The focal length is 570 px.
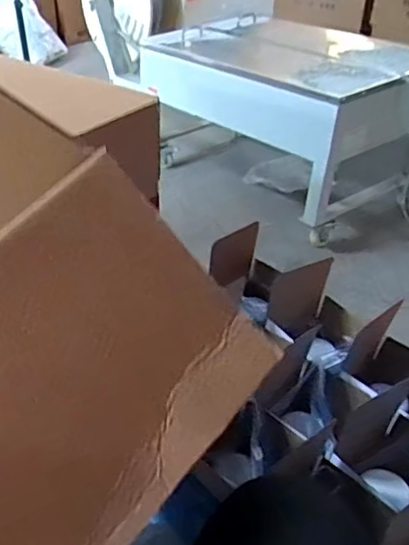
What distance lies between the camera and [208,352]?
0.460 meters

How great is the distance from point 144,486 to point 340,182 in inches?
60.97

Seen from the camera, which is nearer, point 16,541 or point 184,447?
point 16,541

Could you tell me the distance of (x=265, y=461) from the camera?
81.0 cm

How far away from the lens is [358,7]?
103.51 inches

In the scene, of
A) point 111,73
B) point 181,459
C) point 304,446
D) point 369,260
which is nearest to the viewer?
point 181,459

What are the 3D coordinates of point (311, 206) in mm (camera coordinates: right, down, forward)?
(270, -167, 1554)

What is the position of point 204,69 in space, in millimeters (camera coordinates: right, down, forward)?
(-7, -582, 1713)

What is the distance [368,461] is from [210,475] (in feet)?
0.778

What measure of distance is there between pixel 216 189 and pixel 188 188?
0.333ft

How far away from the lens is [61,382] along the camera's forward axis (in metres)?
0.395

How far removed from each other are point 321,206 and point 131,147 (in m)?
0.723

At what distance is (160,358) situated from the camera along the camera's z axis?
44.2cm

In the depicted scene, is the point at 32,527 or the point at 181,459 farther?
the point at 181,459

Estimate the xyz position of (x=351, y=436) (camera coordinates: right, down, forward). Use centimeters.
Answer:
(21.5, 24.6, 86.4)

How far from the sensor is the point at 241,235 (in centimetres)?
106.3

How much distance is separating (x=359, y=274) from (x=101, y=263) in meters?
1.184

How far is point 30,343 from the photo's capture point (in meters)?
0.386

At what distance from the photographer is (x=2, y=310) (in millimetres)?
379

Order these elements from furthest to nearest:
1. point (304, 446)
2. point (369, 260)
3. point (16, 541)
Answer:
point (369, 260)
point (304, 446)
point (16, 541)

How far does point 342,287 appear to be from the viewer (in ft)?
5.203

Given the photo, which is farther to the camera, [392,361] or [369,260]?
[369,260]
